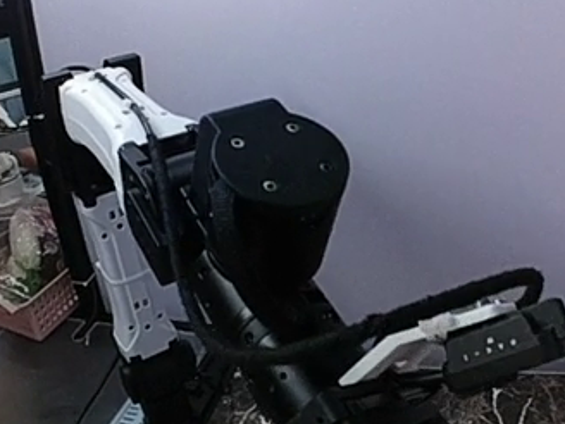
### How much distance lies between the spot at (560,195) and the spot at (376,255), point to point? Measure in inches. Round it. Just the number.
10

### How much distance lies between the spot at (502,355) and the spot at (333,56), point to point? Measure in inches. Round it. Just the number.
21

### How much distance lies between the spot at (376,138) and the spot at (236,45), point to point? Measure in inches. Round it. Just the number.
8

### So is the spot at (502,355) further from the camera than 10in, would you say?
no

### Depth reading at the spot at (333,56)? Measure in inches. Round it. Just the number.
27

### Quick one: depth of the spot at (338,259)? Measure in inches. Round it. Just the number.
31

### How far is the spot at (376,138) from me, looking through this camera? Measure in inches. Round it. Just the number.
28

